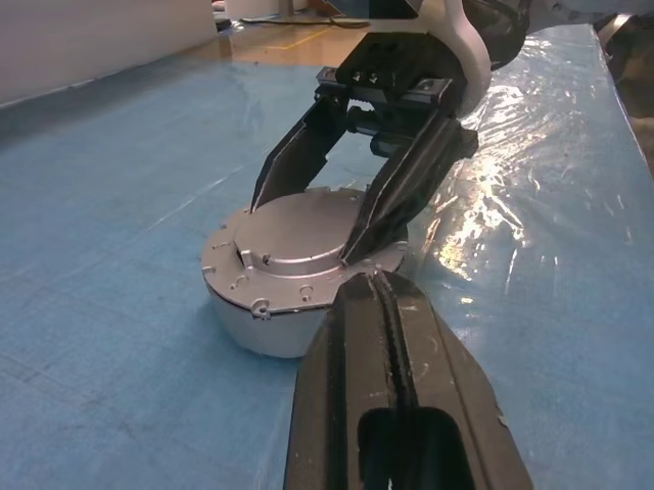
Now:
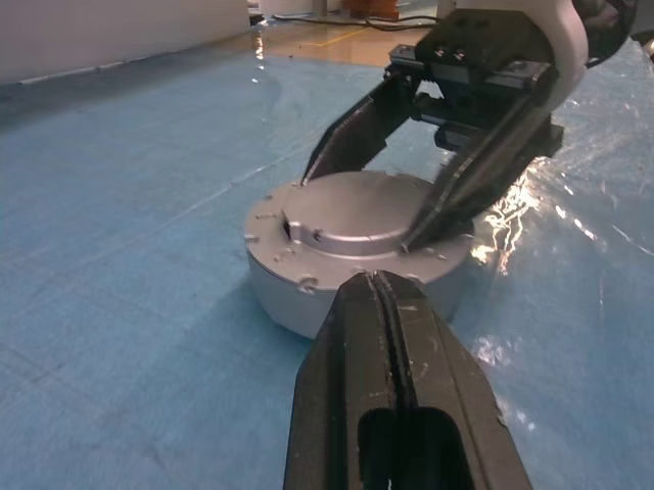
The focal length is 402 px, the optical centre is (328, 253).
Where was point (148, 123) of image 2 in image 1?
[119, 140]
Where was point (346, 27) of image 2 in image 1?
[313, 26]
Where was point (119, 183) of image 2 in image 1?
[93, 201]
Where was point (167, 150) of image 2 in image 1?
[137, 167]
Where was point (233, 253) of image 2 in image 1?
[195, 259]
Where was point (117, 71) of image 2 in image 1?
[88, 89]
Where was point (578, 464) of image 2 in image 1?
hidden
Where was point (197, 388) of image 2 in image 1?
[163, 374]
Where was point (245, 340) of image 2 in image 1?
[204, 333]
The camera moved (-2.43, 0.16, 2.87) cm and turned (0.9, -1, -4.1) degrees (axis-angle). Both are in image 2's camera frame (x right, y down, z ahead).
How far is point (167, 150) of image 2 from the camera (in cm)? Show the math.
In image 1: (137, 167)
Lens distortion: small
Without the rotation = (137, 167) rotated by (-0.9, 1, 4.1) degrees = (152, 161)
Shift in x = 152 - 167 = -15 px
Pixels from centre = 152 - 328 = -176 px
Depth = (focal length × move right - pixels from centre × move ahead) / shift = (402 × (-2.43) - (-176) × 2.87) / (-15) = (-976.86 - (-505.12)) / (-15) = -471.74 / (-15) = 31.4 cm
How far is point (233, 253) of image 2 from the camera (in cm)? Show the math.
In image 1: (195, 259)
Lens distortion: small
Without the rotation = (195, 259) rotated by (-0.9, 1, 4.1) degrees = (202, 256)
Shift in x = 202 - 233 = -31 px
Pixels from centre = 202 - 328 = -126 px
Depth = (focal length × move right - pixels from centre × move ahead) / shift = (402 × (-2.43) - (-126) × 2.87) / (-31) = (-976.86 - (-361.62)) / (-31) = -615.24 / (-31) = 19.8 cm
